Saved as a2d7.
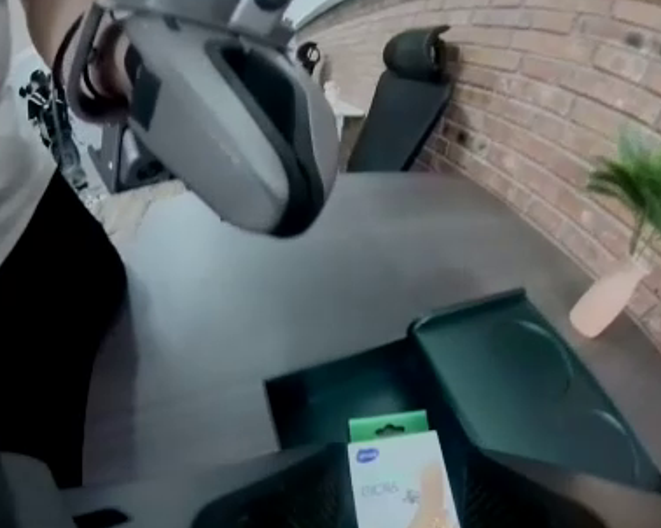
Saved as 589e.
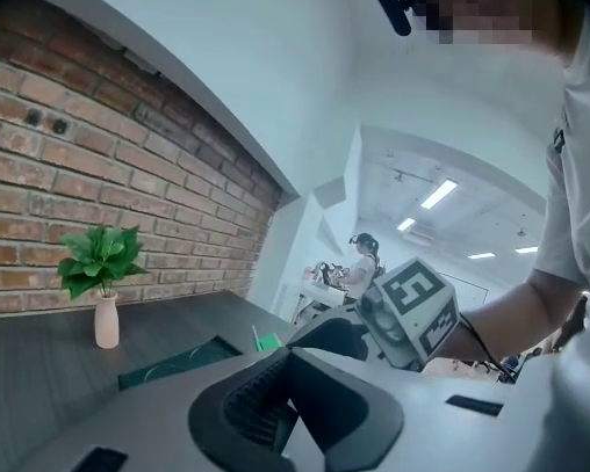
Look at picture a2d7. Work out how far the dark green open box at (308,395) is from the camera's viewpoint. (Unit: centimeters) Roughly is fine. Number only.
23
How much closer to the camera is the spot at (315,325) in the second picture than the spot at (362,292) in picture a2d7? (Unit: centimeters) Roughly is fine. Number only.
14
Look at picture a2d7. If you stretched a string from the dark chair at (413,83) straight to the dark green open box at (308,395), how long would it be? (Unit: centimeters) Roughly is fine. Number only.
94
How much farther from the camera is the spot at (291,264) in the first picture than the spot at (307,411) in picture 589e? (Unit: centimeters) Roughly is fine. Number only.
33
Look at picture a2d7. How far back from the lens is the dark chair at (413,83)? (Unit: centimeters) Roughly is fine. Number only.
78
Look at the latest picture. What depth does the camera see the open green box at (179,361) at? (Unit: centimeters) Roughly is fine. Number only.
24
